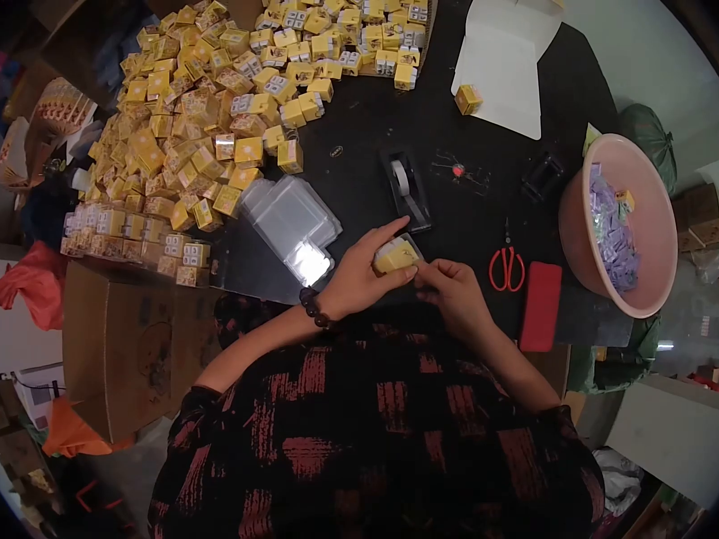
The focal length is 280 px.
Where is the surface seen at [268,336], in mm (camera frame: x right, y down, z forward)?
(-113, 84, 327)

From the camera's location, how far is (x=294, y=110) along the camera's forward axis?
1.464ft

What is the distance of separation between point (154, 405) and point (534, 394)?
913 mm

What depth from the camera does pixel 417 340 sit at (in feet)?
0.93

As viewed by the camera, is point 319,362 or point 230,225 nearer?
point 319,362

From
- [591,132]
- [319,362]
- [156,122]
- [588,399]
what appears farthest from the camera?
[588,399]

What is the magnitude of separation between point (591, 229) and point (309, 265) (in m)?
0.45

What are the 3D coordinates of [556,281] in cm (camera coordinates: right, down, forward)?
(36.2, 2.3, 41.5)

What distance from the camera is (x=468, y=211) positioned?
461 millimetres

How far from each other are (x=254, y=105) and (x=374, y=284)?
0.38 meters

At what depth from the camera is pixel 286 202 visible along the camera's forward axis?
432 millimetres

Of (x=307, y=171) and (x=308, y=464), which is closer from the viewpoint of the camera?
(x=308, y=464)

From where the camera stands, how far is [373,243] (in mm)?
360

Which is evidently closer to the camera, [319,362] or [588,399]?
[319,362]

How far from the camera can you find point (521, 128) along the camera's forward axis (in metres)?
0.46

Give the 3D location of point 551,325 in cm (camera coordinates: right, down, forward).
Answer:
(35.3, 10.3, 41.3)

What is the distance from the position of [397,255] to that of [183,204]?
42.3 cm

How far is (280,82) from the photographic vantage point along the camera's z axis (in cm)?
40.4

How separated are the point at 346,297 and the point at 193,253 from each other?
1.031ft

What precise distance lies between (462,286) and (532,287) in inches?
8.30

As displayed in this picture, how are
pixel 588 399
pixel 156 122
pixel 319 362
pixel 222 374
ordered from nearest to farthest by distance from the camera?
pixel 319 362 → pixel 222 374 → pixel 156 122 → pixel 588 399

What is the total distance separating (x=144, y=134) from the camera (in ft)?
1.23

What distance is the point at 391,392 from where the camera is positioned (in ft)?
0.75
